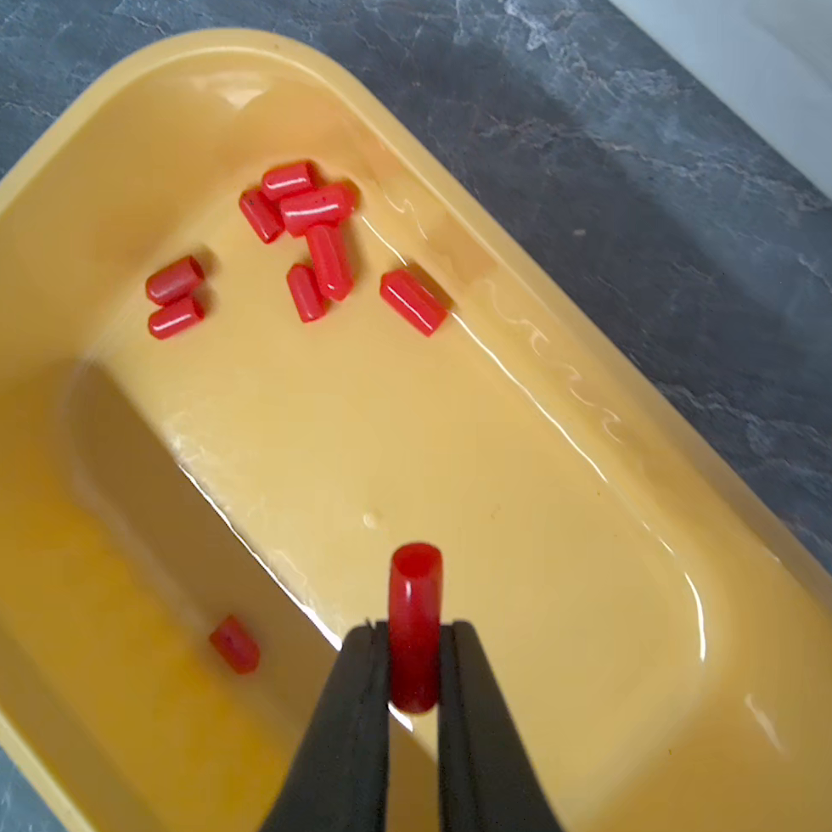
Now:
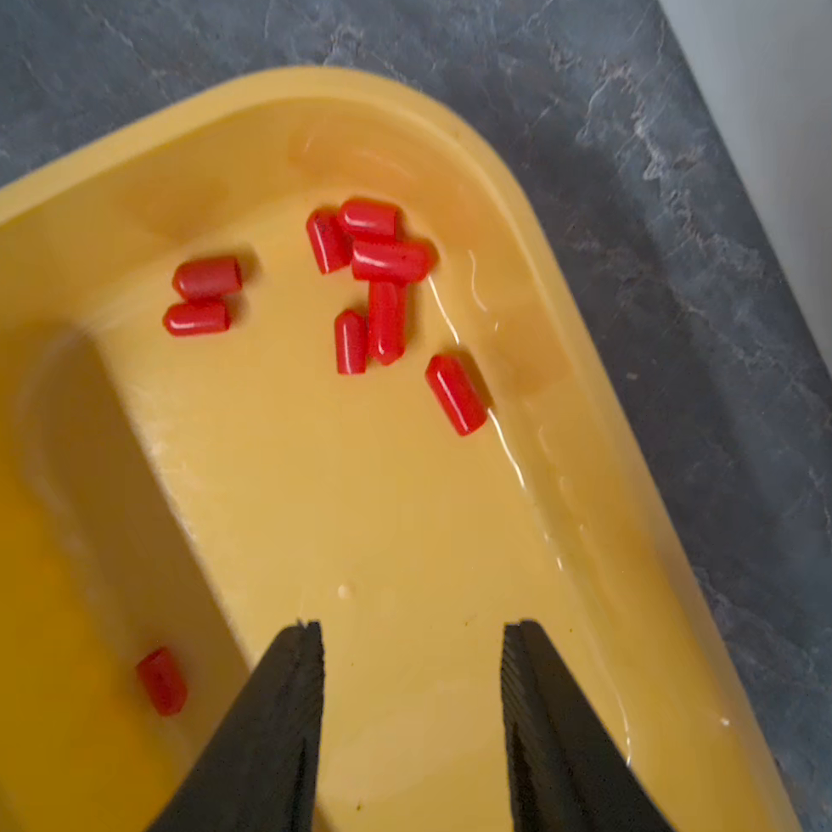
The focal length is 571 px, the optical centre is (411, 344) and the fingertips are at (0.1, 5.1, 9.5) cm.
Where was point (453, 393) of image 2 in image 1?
[409, 301]
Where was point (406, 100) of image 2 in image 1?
[235, 38]
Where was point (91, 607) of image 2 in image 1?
[157, 593]
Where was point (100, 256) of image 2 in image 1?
[84, 293]
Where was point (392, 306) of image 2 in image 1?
[330, 245]
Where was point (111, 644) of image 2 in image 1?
[183, 623]
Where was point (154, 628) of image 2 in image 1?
[216, 600]
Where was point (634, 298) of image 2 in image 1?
[557, 160]
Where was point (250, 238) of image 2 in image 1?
[199, 236]
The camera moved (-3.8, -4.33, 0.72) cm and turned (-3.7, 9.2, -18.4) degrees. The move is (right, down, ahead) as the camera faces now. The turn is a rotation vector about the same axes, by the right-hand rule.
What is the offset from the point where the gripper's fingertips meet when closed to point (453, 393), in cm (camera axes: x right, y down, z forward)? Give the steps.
Match in image 1: (409, 301)
Lens distortion: small
Corrected for the turn = (409, 301) rotated by (3.7, -9.2, 18.4) degrees = (338, 250)
Parallax in y = 250 - 393 = -143 px
Pixels from centre = 250 - 344 = -94 px
Depth = (focal length · move down - pixels from centre · move ahead) / parallax = (571 · (-4.33) - (-94) · 0.72) / (-143) = (-2472.43 - (-67.68)) / (-143) = -2404.75 / (-143) = 16.8 cm
Right of the camera = (x - centre x) · depth / focal length = (453 - 411) · 16.8 / 571 = 1.2 cm
Down from the camera = (y - centre y) · depth / focal length = (393 - 344) · 16.8 / 571 = 1.4 cm
Offset = (right, down, depth) - fingertips = (1.2, 1.4, 16.8) - (0.1, 5.1, 9.5) = (1.1, -3.7, 7.3) cm
Between the fingers? no
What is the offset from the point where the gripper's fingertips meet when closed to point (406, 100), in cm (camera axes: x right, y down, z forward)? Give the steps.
Match in image 1: (235, 38)
Lens distortion: small
Corrected for the turn = (235, 38) rotated by (3.7, -9.2, 18.4) degrees = (246, -88)
Parallax in y = -88 - 100 = -188 px
Pixels from centre = -88 - 344 = -432 px
Depth = (focal length · move down - pixels from centre · move ahead) / parallax = (571 · (-4.33) - (-432) · 0.72) / (-188) = (-2472.43 - (-311.04)) / (-188) = -2161.39 / (-188) = 11.5 cm
Right of the camera ≈ -0.1 cm
Down from the camera ≈ -4.6 cm
Offset = (right, down, depth) - fingertips = (-0.1, -4.6, 11.5) - (0.1, 5.1, 9.5) = (-0.2, -9.7, 2.0) cm
Between the fingers? no
